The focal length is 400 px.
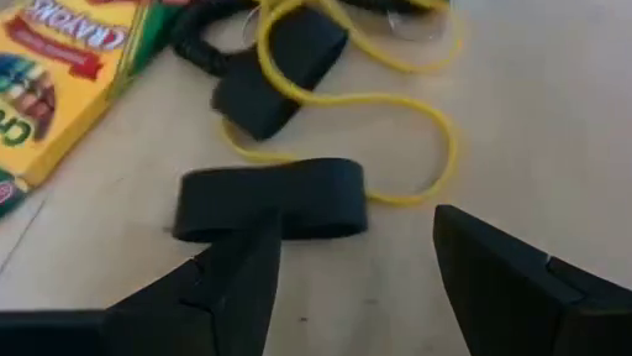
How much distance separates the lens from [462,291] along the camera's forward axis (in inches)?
3.61

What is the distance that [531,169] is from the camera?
127 mm

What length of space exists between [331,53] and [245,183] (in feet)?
0.19

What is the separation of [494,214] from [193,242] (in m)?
0.09

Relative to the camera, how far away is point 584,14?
0.15 metres

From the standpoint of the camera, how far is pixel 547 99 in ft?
0.45

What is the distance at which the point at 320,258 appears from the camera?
4.78 inches

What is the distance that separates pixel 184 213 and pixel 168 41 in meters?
0.08

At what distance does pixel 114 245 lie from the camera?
129mm

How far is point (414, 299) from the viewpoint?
0.11 meters

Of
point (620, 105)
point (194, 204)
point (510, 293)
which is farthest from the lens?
point (620, 105)

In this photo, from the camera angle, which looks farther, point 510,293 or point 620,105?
point 620,105

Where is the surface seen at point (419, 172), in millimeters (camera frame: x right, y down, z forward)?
(34, -2, 130)

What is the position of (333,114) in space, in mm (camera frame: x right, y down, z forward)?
(6, -23, 142)

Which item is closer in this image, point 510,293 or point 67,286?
point 510,293

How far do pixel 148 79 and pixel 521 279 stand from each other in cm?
14.4

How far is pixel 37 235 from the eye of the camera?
0.436 feet

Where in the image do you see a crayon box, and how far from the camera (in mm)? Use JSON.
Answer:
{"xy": [22, 77], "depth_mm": 149}
